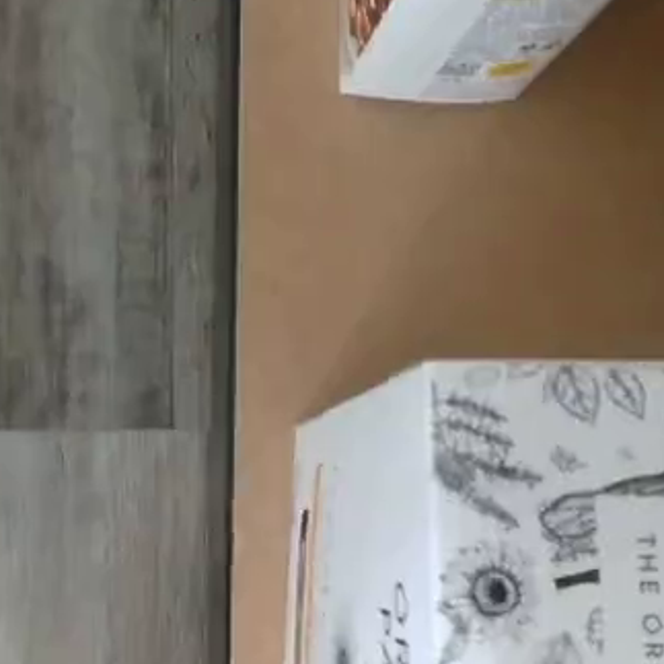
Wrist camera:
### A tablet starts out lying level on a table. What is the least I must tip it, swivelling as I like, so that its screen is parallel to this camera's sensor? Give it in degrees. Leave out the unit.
11

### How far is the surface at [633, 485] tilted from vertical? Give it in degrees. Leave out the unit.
85

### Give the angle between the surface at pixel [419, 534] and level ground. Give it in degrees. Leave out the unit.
85

